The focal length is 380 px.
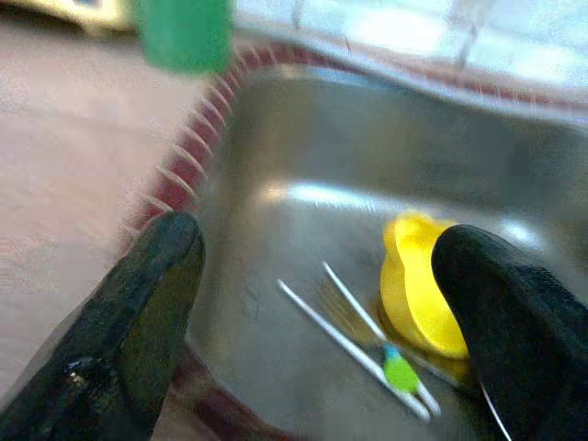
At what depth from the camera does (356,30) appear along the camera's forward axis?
38.2 centimetres

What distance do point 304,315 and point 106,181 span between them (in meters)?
0.187

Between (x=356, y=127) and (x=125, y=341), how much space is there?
0.330m

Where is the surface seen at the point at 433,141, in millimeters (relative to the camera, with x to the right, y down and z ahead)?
(136, -80, 366)

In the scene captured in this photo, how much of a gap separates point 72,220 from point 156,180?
1.49 inches

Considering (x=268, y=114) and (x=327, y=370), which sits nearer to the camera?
(x=327, y=370)

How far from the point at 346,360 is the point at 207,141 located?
184 millimetres

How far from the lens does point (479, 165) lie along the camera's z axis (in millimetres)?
383

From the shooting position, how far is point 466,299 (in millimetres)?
89

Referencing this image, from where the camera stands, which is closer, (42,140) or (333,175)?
(42,140)

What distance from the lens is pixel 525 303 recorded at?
6.8 cm

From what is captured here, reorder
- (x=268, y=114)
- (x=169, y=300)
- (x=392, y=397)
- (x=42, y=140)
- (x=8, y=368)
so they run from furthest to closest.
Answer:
(x=268, y=114) > (x=392, y=397) > (x=42, y=140) > (x=8, y=368) > (x=169, y=300)

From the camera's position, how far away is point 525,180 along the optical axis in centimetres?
39.0

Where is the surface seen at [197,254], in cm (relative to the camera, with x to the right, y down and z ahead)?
(-2.4, 0.8, 9.1)

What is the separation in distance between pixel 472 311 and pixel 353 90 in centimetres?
28.8

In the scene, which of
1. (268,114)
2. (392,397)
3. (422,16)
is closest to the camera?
(392,397)

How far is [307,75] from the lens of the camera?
323 millimetres

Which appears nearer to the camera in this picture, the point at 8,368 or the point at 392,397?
the point at 8,368

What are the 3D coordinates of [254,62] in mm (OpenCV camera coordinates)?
(-34, -129, 299)

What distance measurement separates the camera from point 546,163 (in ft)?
1.229

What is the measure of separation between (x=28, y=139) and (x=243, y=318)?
175mm

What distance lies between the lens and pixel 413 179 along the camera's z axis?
1.295 feet

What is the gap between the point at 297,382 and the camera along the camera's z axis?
0.257 m
